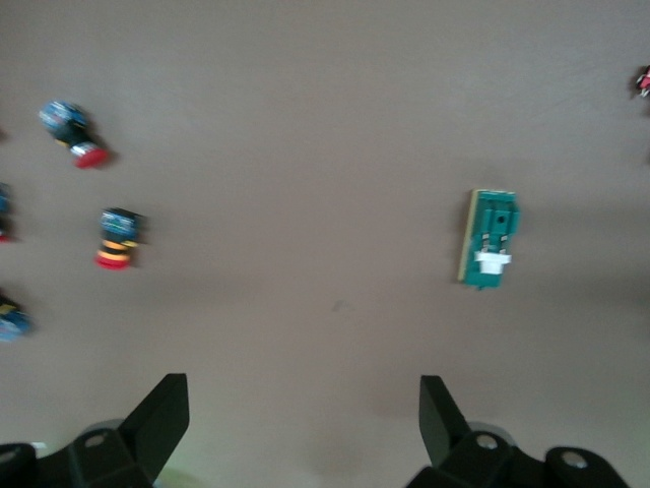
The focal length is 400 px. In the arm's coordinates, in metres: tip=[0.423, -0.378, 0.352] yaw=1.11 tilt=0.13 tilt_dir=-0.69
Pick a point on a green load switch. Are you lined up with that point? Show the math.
Green load switch: at (493, 221)
Where the gripper would land: (328, 236)
Gap right in the picture ≈ 0.195 m
Gap up in the picture ≈ 0.025 m
Picture right, in the arm's axes = (cos(yaw), sin(yaw)) = (cos(1.11), sin(1.11)) = (0.445, 0.896)
Picture up, in the arm's axes = (-sin(yaw), cos(yaw)) = (-0.896, 0.445)
Move = gap right * picture right + gap up * picture up = 0.195 * (0.445, 0.896) + 0.025 * (-0.896, 0.445) = (0.064, 0.186) m
Goal = tip + move = (0.423, -0.378) + (0.064, 0.186) = (0.487, -0.192) m
Length of the move = sqrt(0.064^2 + 0.186^2) = 0.197 m
Lined up (within 0.02 m)? 0.197 >= 0.02, so no
